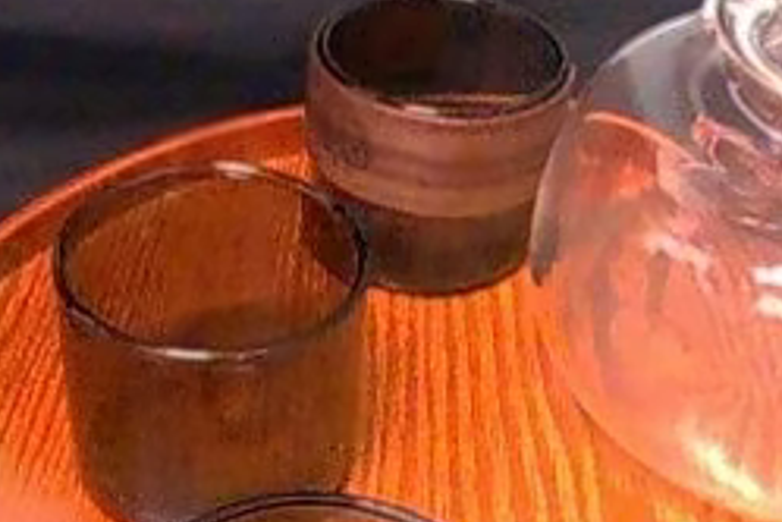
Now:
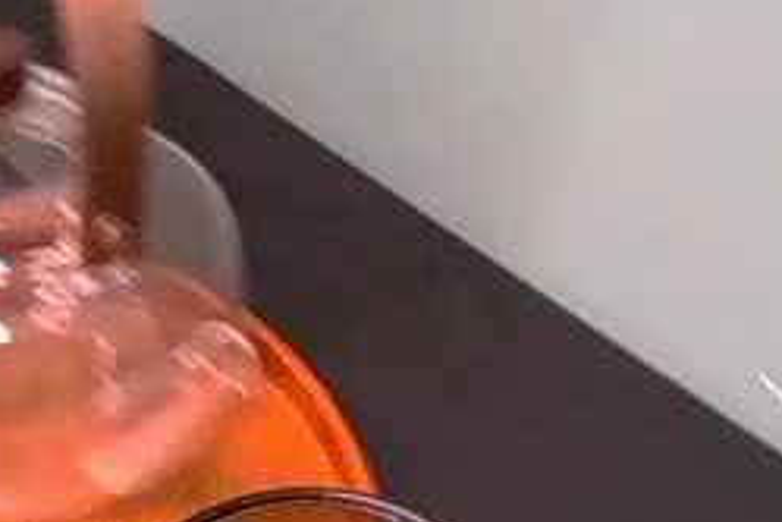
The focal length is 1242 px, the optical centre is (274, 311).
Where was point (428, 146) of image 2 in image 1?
out of view
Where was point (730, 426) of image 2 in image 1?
out of view
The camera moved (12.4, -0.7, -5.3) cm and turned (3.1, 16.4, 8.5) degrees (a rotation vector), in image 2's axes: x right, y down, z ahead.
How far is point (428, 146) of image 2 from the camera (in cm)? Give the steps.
Same point in image 1: out of view, so can't triangulate
Depth ≈ 50.6 cm
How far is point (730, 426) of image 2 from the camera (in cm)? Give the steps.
Same point in image 1: out of view, so can't triangulate
Depth ≈ 41.2 cm
